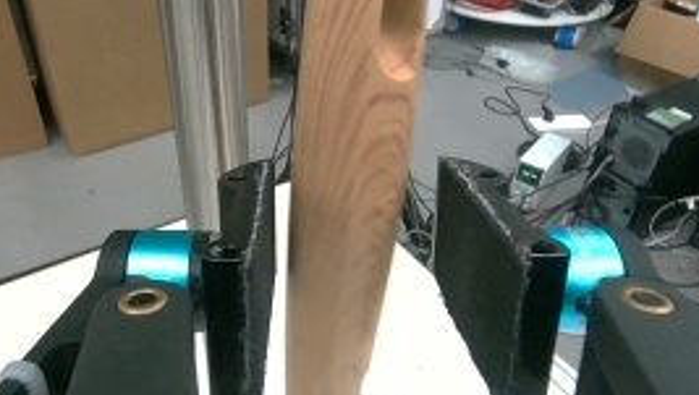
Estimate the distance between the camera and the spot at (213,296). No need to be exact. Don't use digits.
seven centimetres

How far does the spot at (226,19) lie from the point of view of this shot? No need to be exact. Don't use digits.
thirteen centimetres

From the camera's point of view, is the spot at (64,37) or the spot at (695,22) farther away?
the spot at (695,22)

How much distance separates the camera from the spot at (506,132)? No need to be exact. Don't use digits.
two hundred thirteen centimetres

